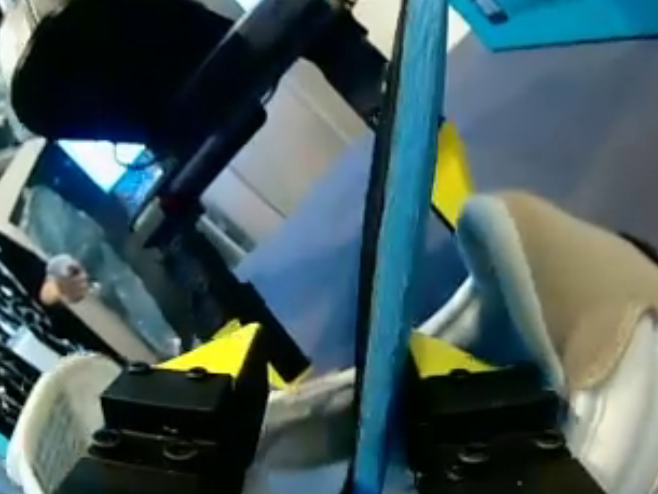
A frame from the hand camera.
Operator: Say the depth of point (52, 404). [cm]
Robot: Its depth is about 10.2 cm.
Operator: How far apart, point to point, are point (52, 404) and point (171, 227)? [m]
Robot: approx 0.098 m
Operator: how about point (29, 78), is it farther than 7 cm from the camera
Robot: Yes.
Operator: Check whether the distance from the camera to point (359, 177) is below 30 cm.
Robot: No.
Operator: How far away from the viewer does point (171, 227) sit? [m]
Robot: About 0.185 m.
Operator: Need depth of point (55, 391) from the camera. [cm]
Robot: About 10.6 cm.
